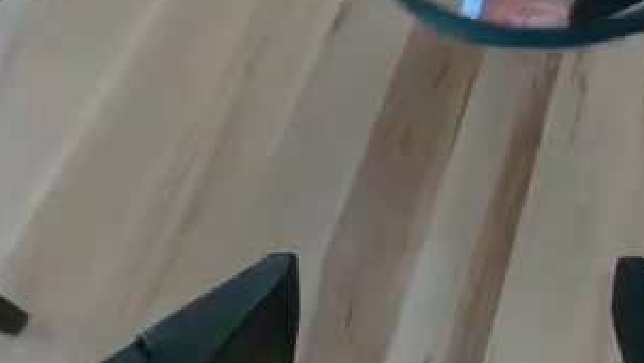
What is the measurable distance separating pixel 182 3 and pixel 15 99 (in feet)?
0.327

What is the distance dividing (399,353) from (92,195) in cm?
16.6

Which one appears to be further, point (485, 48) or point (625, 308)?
point (485, 48)

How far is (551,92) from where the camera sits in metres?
0.382

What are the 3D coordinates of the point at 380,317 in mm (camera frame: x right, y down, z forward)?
(29, 65, 330)

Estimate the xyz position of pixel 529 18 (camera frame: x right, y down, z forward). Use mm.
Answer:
(125, -98, 402)

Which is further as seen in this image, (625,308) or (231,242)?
(231,242)

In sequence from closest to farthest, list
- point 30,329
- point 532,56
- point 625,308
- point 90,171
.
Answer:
1. point 625,308
2. point 30,329
3. point 90,171
4. point 532,56

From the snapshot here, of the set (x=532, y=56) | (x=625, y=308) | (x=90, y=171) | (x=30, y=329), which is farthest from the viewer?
(x=532, y=56)

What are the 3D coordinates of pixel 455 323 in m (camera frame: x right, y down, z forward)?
(0.065, 0.069, 0.330)

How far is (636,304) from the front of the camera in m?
0.093

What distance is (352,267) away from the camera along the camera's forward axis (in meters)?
0.339

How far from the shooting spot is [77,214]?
34.7cm

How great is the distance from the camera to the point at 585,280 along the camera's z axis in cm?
33.9

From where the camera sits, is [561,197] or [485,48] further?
[485,48]

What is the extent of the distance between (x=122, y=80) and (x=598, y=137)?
0.851 feet

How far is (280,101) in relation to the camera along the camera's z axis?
0.374m

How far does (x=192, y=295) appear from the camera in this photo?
0.332 meters

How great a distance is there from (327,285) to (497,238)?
90mm

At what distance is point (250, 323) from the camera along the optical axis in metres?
0.082

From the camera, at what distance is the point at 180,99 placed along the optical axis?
14.66 inches

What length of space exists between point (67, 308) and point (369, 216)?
0.479 ft

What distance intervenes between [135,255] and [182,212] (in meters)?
0.029
